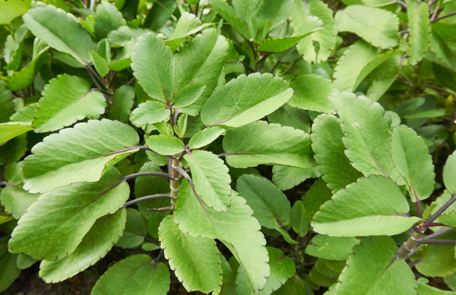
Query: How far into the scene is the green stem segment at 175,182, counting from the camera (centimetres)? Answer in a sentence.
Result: The estimated depth of the green stem segment at 175,182 from the camera is 37.7 centimetres.
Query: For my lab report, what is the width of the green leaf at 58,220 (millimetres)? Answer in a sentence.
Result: In reality, the green leaf at 58,220 is 58 millimetres wide.
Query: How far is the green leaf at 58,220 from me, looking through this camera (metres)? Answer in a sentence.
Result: In camera coordinates, the green leaf at 58,220 has a depth of 0.345 metres.
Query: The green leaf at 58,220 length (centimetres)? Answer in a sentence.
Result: The real-world length of the green leaf at 58,220 comes to approximately 13.3 centimetres.
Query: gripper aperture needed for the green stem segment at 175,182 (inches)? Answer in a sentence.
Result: In reality, the green stem segment at 175,182 is 0.5 inches wide.
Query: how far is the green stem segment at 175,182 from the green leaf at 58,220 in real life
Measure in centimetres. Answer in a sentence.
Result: The distance separating the green leaf at 58,220 and the green stem segment at 175,182 is roughly 12.0 centimetres.
